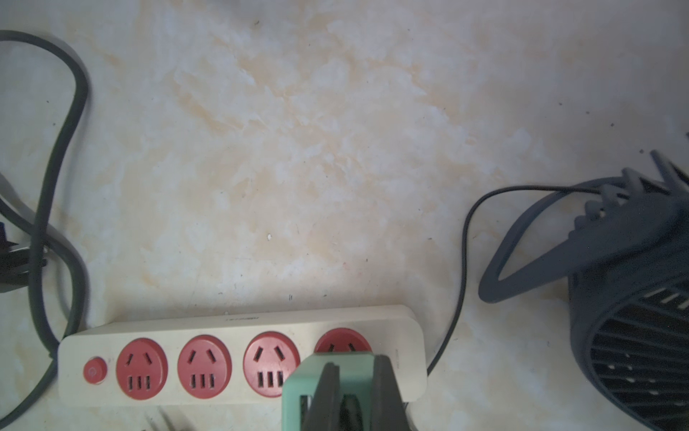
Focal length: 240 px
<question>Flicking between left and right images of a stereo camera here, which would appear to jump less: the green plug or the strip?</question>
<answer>the strip</answer>
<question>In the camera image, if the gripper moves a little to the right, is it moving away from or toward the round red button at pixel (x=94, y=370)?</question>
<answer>away from</answer>
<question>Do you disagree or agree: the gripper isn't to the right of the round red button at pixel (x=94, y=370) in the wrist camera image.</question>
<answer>disagree</answer>
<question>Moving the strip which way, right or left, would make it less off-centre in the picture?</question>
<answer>right</answer>
